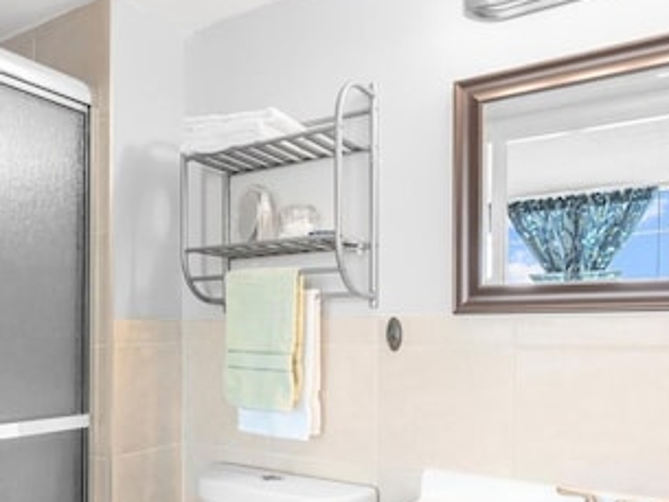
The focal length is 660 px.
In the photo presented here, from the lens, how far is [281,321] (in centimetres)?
167

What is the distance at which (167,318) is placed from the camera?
6.33 feet

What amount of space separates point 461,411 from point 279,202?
2.46 feet

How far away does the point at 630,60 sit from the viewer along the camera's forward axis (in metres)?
1.54

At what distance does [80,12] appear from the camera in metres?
1.90

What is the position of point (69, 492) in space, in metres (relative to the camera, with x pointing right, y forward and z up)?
(-0.72, 1.64, -0.66)

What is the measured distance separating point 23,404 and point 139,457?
0.40m

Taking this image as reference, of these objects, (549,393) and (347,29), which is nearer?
(549,393)

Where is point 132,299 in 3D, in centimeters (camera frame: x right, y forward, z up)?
(-57, 181, -13)

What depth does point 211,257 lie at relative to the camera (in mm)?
1993

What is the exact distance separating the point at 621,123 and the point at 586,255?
273 millimetres

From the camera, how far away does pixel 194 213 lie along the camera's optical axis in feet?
6.56

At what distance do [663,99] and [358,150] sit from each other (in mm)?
640

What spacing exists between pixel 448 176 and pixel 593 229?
0.34m

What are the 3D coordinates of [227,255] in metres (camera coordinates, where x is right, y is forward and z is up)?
(-0.32, 1.90, -0.01)

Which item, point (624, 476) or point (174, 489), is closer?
point (624, 476)

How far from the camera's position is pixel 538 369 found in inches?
60.9

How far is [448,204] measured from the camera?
5.52 feet

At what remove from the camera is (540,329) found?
156 cm

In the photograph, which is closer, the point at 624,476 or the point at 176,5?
the point at 624,476

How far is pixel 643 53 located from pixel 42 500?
1685 millimetres
